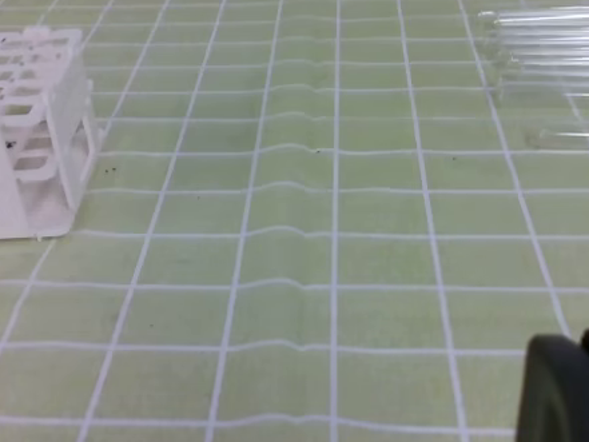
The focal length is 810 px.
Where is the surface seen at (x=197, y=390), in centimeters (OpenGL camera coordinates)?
(-3.8, -6.6, -31.6)

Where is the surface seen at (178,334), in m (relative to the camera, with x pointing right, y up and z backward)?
(-0.049, -0.048, -0.342)

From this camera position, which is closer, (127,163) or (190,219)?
(190,219)

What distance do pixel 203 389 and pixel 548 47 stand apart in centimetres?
38.0

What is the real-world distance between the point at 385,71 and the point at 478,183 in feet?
0.48

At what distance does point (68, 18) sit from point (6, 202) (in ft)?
1.01

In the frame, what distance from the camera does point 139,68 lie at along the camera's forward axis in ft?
1.84

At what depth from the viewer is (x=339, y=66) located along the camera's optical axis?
1.826ft

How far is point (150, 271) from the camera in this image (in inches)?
14.81

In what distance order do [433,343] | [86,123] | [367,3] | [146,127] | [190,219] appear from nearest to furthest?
[433,343] < [190,219] < [86,123] < [146,127] < [367,3]

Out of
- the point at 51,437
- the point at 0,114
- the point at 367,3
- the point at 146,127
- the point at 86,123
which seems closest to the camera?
the point at 51,437

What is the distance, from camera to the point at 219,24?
629 millimetres

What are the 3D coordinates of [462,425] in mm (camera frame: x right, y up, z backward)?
(61, -74, -299)

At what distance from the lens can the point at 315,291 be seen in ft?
1.19

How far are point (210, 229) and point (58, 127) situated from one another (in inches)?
3.49

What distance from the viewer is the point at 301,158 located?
45.5cm

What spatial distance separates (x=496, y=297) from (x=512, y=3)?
0.37m

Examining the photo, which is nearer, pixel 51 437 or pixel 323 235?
pixel 51 437

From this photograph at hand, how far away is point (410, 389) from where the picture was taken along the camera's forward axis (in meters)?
0.31

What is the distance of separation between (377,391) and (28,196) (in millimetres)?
193

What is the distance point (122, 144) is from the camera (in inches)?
18.68

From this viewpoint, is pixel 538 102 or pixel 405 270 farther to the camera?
pixel 538 102

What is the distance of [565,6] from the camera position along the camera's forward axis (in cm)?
64.0
